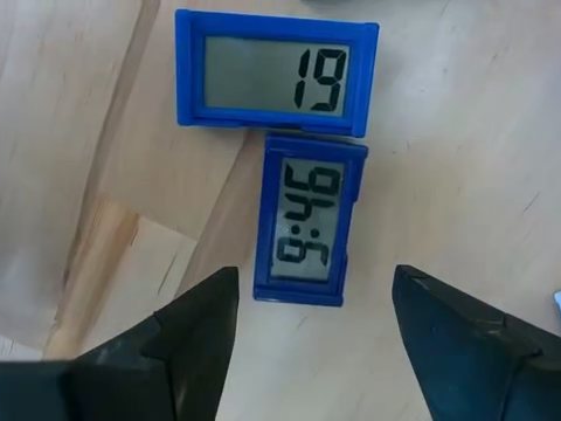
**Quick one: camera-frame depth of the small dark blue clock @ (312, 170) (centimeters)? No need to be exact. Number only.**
13

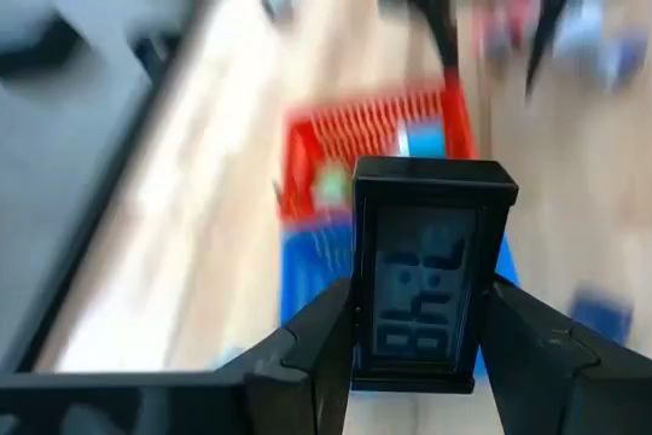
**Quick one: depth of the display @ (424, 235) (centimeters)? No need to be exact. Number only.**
9

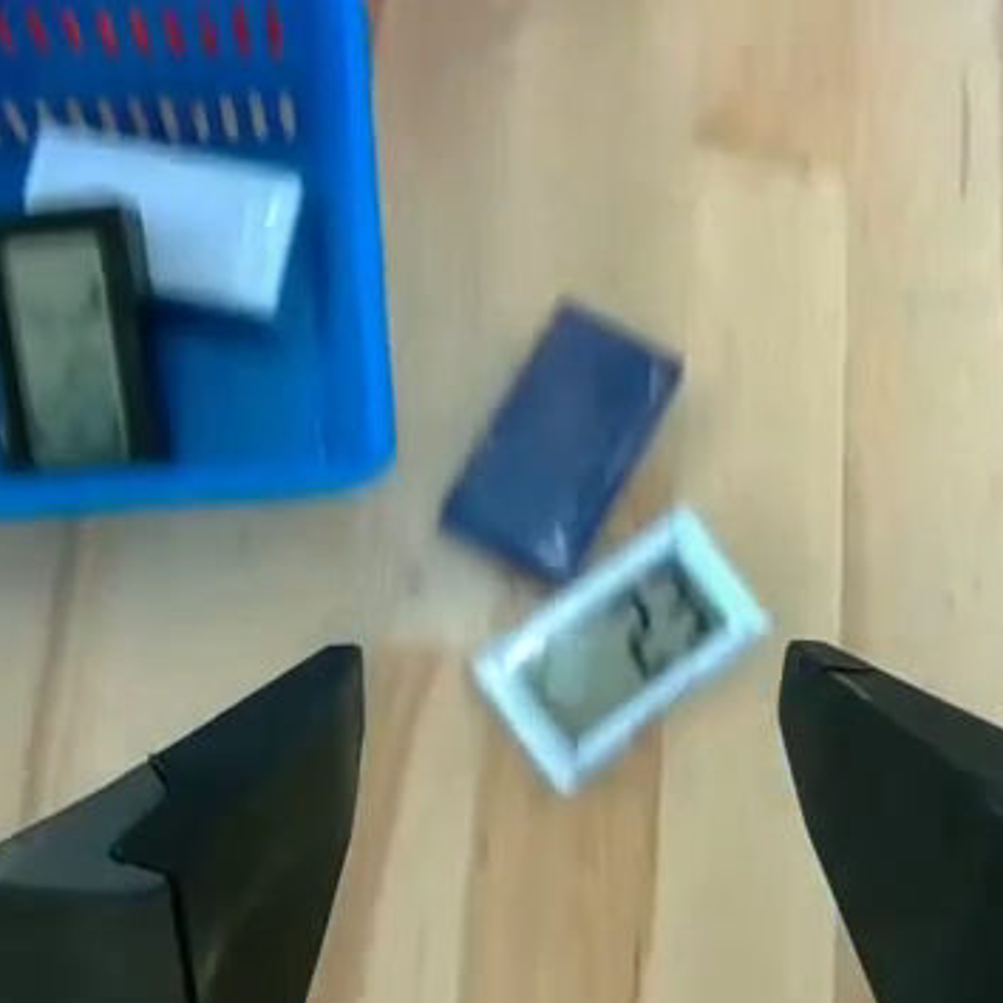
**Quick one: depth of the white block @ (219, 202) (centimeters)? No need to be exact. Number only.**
22

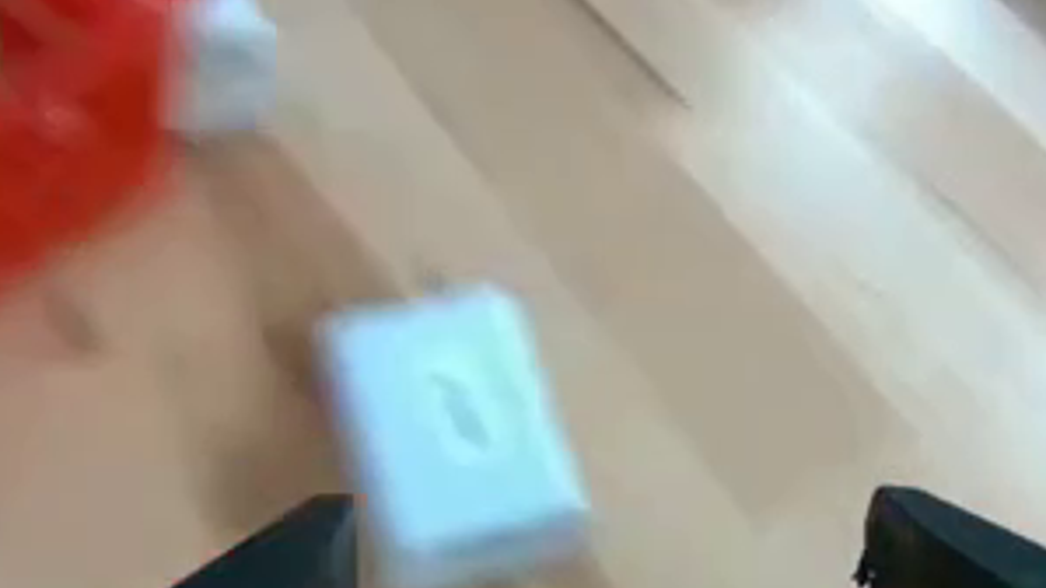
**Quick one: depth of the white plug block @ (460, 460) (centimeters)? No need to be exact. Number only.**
20

